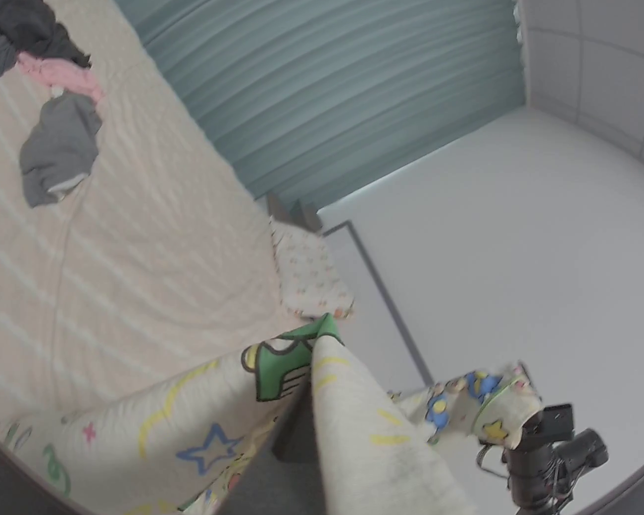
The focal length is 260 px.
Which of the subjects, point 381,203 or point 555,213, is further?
point 381,203

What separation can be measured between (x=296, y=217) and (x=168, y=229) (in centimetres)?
133.1

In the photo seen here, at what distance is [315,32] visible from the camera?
118.3 cm

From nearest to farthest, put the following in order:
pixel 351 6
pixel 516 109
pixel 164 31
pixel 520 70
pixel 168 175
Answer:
1. pixel 168 175
2. pixel 164 31
3. pixel 351 6
4. pixel 520 70
5. pixel 516 109

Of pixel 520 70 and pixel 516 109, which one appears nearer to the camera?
pixel 520 70

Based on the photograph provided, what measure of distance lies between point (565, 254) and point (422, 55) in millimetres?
1544

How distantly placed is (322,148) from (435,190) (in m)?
0.866

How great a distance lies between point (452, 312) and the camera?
110.2cm

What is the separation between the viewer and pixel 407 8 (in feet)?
3.691

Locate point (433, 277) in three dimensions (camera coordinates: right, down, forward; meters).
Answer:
(0.577, 0.111, 1.263)

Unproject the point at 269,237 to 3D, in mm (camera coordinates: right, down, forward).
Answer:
(-303, -113, 1450)

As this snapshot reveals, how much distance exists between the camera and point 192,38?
1055 millimetres

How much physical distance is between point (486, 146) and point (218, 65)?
2.000 metres

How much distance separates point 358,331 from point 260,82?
1.541m

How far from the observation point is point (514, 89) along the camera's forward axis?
160.5 cm

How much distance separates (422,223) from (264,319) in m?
1.110

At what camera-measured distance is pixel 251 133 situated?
1559mm

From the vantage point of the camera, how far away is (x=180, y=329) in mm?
546

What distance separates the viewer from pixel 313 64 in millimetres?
1321

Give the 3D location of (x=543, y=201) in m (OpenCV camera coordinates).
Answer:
(1.300, -0.299, 1.170)

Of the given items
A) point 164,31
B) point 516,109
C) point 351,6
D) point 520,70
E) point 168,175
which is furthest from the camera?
point 516,109

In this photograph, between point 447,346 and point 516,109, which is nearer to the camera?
point 447,346

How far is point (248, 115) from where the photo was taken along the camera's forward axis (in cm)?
146.8
